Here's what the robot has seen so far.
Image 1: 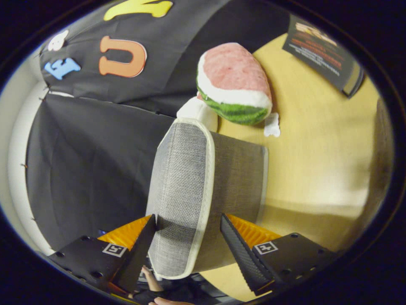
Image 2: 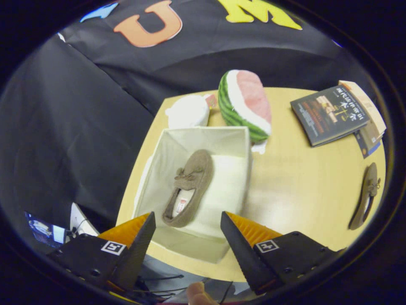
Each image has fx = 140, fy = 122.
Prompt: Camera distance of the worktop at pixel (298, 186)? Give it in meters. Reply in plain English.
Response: The worktop at pixel (298, 186) has a depth from the camera of 0.278 metres.

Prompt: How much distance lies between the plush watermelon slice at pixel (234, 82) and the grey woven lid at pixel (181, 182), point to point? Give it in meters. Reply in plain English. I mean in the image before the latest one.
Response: From the plush watermelon slice at pixel (234, 82) to the grey woven lid at pixel (181, 182) it is 0.212 metres.

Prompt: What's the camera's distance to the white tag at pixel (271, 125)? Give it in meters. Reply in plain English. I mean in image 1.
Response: Measured from the camera, the white tag at pixel (271, 125) is 0.259 metres away.

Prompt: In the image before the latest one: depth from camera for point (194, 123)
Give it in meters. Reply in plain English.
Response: By my estimate, point (194, 123) is 0.153 metres from the camera.

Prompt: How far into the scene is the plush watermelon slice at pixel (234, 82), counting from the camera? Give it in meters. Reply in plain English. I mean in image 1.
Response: The distance between the lens and the plush watermelon slice at pixel (234, 82) is 0.213 metres.

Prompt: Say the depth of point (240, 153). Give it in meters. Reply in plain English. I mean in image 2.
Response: The camera depth at point (240, 153) is 0.326 metres.

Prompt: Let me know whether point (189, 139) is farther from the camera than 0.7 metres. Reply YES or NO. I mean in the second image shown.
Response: NO

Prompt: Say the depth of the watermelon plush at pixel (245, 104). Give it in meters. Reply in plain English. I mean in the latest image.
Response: Measured from the camera, the watermelon plush at pixel (245, 104) is 0.302 metres away.

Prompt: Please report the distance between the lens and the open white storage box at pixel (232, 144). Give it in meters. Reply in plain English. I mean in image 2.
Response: The image puts the open white storage box at pixel (232, 144) at a depth of 0.293 metres.

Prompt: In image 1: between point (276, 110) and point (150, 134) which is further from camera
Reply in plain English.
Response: In terms of distance to the camera, between point (276, 110) and point (150, 134) the larger belongs to point (150, 134).

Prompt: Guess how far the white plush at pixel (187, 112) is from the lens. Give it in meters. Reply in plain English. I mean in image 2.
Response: From where the picture was taken, the white plush at pixel (187, 112) is about 0.417 metres away.

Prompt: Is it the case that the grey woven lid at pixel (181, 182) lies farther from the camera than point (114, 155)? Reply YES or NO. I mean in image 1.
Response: NO

